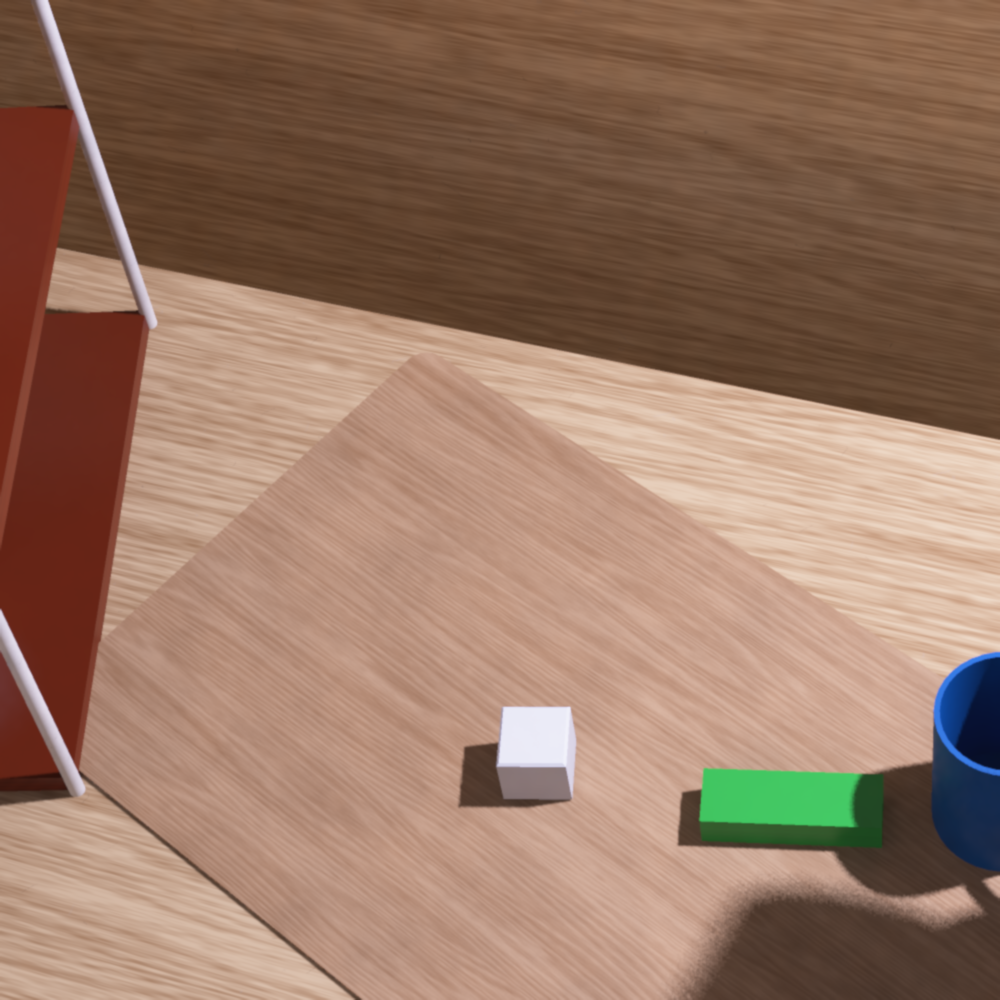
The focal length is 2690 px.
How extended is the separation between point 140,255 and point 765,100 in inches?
22.77

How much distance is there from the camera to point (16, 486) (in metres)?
1.631

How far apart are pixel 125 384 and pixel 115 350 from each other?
0.097 feet

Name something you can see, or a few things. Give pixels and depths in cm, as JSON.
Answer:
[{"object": "cube", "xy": [536, 753], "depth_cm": 144.5}]

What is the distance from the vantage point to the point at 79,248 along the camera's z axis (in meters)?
2.064

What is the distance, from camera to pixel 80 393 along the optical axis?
1669 millimetres

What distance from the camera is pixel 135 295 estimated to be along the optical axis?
5.531 feet

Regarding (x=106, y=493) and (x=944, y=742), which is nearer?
(x=944, y=742)

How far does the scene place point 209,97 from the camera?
185.9 cm

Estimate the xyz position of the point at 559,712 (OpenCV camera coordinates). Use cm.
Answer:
(3.2, 11.5, 145.9)

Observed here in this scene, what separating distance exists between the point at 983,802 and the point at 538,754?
24.0 cm

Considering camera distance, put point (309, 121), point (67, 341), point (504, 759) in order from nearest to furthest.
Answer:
point (504, 759)
point (67, 341)
point (309, 121)

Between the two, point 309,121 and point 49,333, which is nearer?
point 49,333

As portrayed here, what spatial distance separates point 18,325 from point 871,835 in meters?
0.533

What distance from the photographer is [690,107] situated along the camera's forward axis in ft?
5.573

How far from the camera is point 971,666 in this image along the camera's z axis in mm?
1376

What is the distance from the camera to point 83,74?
188.8cm

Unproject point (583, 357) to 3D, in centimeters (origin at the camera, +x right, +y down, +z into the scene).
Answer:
(5.1, -8.8, 165.6)
